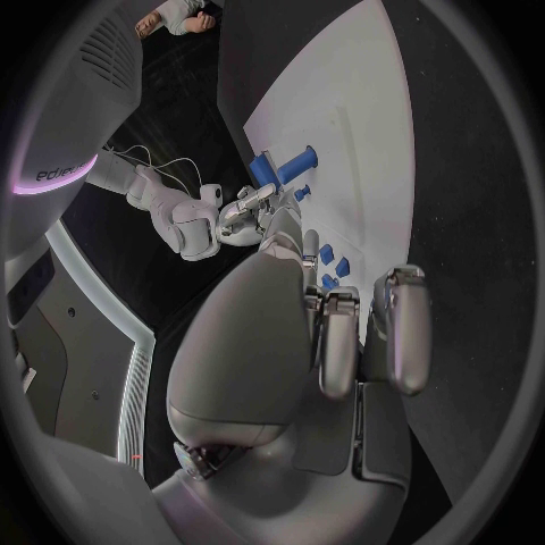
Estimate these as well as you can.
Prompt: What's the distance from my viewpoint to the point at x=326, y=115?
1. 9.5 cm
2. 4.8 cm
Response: 1.

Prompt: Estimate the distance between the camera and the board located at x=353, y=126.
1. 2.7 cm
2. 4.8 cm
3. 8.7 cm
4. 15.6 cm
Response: 3.

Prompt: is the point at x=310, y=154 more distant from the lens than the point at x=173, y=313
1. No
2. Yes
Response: 1.

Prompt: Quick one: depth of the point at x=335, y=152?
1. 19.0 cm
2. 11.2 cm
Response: 2.

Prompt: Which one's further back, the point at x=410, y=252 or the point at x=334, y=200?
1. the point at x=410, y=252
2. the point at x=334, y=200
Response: 2.

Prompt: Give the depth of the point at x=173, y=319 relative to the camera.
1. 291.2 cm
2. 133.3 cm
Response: 2.

